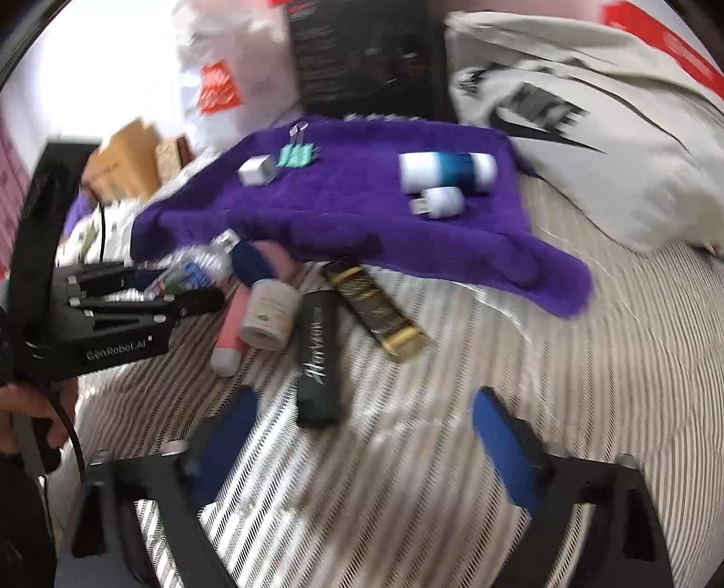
Query: Work out how far point (124, 371) is from the camera's viewpoint.
Result: about 158mm
Query: Work out how far point (225, 180) is from the camera's viewpoint.
Result: about 308mm
Query: Work out how far point (527, 253) is from the camera's viewpoint.
Result: about 134mm
Query: Work out how far point (298, 287) is from the camera's viewpoint.
Result: about 187mm
Query: Work out how far point (380, 479) is from the camera's viewpoint.
Result: about 107mm
Query: Work out how far point (369, 249) is from the camera's viewpoint.
Result: about 174mm
Query: From where this photo was taken, how far away is point (488, 318)?
Result: about 154mm
